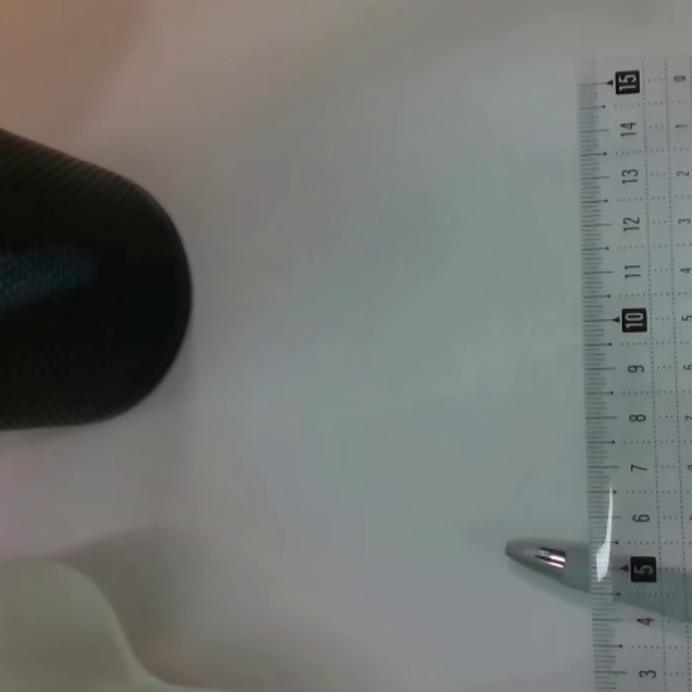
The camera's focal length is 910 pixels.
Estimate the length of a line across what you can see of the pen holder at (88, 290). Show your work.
True size ≈ 7.0 cm
Opposite edges: (87, 163), (87, 421)
Size in pixels = 421 − 163 = 258 px
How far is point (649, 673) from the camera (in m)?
0.24
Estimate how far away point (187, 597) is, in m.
0.27
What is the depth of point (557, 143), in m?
0.25
